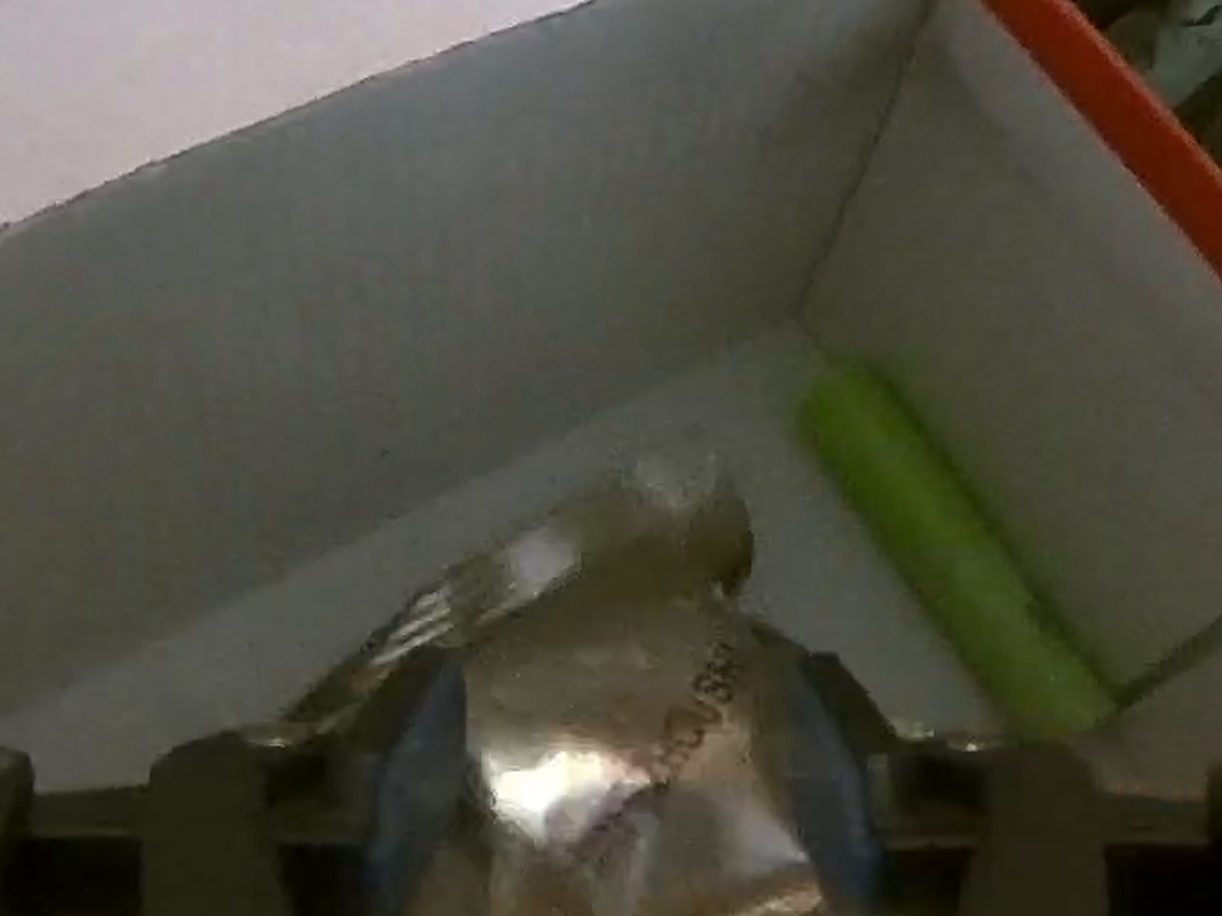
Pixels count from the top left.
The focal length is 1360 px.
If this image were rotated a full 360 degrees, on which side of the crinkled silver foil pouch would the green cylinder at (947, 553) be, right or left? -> Right
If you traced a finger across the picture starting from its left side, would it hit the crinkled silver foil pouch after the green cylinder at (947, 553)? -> No
